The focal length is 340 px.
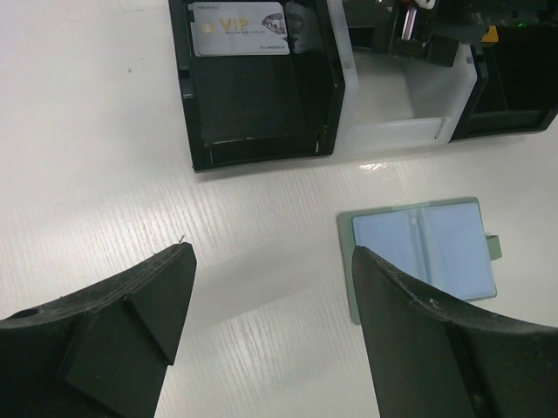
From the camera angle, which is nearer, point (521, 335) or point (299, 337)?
point (521, 335)

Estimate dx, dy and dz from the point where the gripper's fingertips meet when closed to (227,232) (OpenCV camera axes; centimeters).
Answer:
(-4.1, 0.5, 15.1)

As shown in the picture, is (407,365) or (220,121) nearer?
(407,365)

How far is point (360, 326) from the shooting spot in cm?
31.3

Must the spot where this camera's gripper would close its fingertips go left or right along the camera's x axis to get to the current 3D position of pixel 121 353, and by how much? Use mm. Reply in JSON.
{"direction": "left", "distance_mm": 35}

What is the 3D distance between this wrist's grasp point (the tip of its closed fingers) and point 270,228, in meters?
0.159

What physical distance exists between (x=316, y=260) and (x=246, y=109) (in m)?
0.158

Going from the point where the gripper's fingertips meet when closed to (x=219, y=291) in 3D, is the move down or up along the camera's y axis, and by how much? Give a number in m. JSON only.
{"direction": "down", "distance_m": 0.055}

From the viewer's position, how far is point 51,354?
0.059 m

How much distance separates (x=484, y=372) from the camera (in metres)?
0.053

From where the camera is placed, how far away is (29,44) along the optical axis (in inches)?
11.67

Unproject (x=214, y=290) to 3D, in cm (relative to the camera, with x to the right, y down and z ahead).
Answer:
(-5.7, 7.1, 29.2)

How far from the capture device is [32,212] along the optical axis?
0.274m

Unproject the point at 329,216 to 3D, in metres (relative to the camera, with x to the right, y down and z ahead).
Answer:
(0.046, 0.008, 0.321)

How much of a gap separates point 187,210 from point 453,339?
0.863ft

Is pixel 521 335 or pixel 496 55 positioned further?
pixel 496 55

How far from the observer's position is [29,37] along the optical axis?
0.976 feet

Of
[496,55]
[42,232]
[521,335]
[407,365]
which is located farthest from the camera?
[496,55]

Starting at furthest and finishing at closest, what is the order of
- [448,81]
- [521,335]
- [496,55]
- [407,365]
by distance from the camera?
1. [496,55]
2. [448,81]
3. [407,365]
4. [521,335]

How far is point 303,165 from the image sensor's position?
0.323 meters

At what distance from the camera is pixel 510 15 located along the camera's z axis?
195 mm

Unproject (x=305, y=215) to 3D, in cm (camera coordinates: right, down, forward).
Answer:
(2.4, 0.7, 31.6)

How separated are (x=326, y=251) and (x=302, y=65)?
6.83 inches

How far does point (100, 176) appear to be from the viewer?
0.288 meters

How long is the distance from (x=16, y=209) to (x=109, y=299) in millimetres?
256

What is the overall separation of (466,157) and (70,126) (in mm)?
385

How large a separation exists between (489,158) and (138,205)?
0.361m
